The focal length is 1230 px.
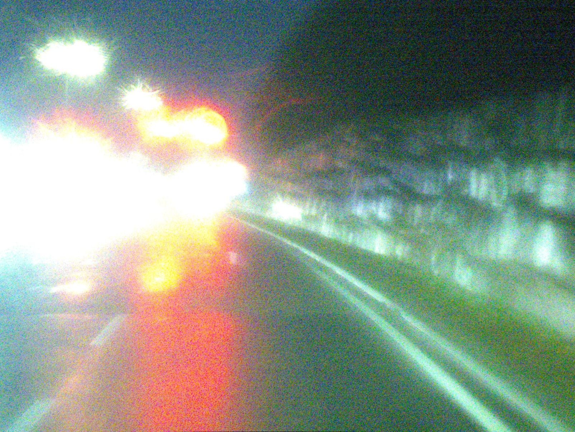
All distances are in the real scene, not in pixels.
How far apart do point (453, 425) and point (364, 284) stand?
11.3 meters

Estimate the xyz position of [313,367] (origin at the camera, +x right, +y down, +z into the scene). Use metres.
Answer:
(0.22, 1.28, 10.54)

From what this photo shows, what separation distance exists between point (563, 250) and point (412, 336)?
5.90 ft

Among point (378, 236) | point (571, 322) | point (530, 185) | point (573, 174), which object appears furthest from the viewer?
point (378, 236)

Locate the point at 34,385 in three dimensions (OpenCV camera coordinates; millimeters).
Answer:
(-1927, 1282, 9347)

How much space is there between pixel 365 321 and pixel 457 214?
14.8 ft

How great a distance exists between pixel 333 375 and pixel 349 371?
9.6 inches

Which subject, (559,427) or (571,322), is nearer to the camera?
(559,427)

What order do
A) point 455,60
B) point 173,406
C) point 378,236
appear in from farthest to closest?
point 455,60 > point 378,236 > point 173,406

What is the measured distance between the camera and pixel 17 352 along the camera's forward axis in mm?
11219

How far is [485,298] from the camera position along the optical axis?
14816 millimetres

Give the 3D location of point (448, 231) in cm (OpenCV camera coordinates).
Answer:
(247, 23, 1896)

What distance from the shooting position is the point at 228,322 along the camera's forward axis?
13.7m

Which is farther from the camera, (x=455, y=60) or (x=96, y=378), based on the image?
(x=455, y=60)

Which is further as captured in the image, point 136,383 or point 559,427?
point 136,383

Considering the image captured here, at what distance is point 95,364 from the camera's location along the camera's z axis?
10.6m

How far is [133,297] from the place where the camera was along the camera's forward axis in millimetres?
16809

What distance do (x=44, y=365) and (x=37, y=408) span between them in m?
2.11

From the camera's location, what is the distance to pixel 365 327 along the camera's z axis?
44.8 ft

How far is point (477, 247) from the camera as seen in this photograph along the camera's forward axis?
16936mm

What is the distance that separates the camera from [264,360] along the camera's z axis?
10857mm

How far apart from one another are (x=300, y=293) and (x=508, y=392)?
880 cm

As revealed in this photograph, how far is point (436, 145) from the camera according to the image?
70.4ft
